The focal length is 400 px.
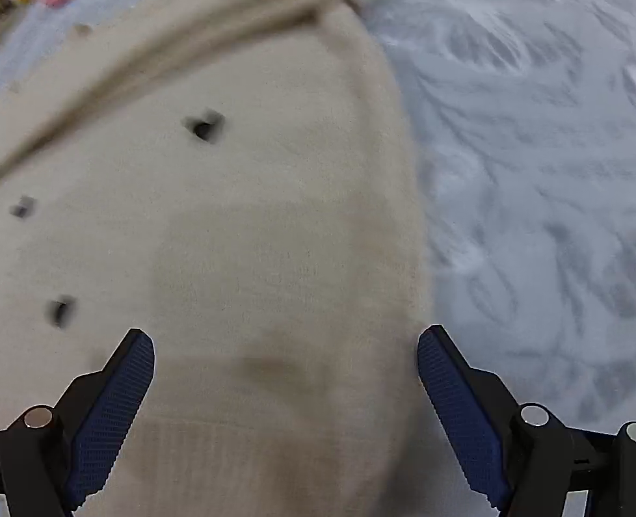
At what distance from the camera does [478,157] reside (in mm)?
159

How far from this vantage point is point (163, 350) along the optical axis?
16.3 cm

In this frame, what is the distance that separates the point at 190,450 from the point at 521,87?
0.217 meters

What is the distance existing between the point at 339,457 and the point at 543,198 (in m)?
0.123

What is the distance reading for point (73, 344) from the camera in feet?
0.592

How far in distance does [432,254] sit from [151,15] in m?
0.320

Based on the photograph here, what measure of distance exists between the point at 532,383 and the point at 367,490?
64 millimetres

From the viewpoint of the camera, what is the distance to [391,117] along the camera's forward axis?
0.175m

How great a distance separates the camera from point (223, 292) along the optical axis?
16.6 centimetres

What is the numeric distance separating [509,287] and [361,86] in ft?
0.395

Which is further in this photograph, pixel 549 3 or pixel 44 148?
pixel 44 148

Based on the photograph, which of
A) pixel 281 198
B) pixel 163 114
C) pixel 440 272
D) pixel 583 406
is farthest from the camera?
pixel 163 114

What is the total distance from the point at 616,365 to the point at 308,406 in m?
0.111

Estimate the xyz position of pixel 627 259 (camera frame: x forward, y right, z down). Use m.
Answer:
(0.120, 0.118, 0.003)

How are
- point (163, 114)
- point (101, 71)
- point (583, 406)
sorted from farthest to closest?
point (101, 71) → point (163, 114) → point (583, 406)

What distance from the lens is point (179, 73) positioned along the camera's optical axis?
24.6cm

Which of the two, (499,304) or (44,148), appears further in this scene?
(44,148)

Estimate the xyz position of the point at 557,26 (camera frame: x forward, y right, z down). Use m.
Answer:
(0.174, 0.143, -0.129)

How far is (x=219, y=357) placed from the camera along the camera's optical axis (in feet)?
0.504

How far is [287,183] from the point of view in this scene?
0.592 ft

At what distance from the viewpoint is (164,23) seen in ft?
0.863

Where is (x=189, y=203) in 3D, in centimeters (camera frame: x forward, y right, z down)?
(19.2, -6.4, -2.7)

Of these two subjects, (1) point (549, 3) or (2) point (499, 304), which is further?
(1) point (549, 3)
